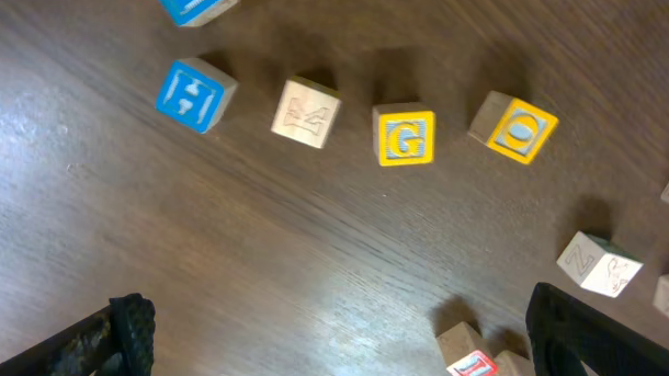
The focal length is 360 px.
* **camera-to-point (246, 168) distance:** 24.0 cm
* **camera-to-point (534, 262) distance:** 27.5 cm
* **point (10, 317) / point (621, 144) distance:** 48.1 cm
* **depth to point (535, 205):** 25.6 cm
* **depth at point (661, 235):** 26.9 cm
* **foreground pick, point (10, 317) vs point (621, 144):** point (621, 144)
